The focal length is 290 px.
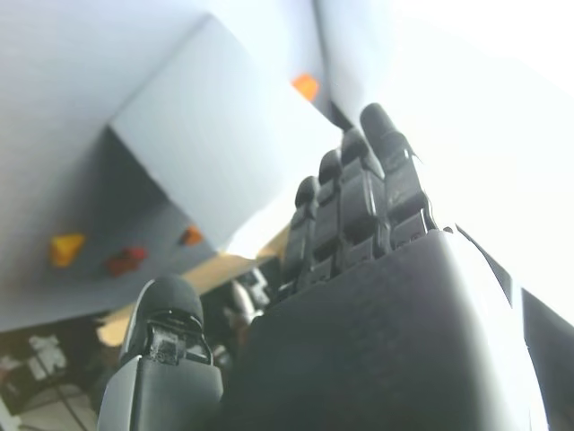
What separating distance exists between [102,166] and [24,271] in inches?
6.71

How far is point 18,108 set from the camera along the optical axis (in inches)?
8.36

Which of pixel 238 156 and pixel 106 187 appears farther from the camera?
pixel 106 187

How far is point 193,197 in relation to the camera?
24.8 cm

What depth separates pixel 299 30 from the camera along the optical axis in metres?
0.352

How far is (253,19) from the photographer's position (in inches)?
11.74

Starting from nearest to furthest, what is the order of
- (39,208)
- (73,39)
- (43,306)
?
(73,39)
(39,208)
(43,306)

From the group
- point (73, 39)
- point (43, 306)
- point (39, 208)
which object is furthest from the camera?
point (43, 306)

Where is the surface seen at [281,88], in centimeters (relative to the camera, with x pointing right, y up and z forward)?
(-2.1, 11.5, 24.3)

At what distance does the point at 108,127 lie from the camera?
27.7cm

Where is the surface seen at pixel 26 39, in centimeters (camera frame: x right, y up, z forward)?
(-18.4, 12.4, 18.6)

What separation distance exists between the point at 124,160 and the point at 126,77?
9.8 centimetres

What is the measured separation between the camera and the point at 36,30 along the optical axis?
0.611ft

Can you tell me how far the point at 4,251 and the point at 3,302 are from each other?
0.104m

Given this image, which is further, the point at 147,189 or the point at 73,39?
the point at 147,189

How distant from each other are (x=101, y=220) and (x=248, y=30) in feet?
0.937

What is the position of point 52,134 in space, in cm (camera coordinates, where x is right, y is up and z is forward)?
(-21.5, 8.0, 24.6)

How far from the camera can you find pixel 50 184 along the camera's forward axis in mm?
280

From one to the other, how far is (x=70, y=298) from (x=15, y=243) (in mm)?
186

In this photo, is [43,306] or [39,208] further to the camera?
[43,306]

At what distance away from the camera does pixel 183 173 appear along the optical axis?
0.827ft

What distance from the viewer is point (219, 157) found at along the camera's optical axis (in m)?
0.246

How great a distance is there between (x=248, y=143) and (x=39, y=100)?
159 millimetres
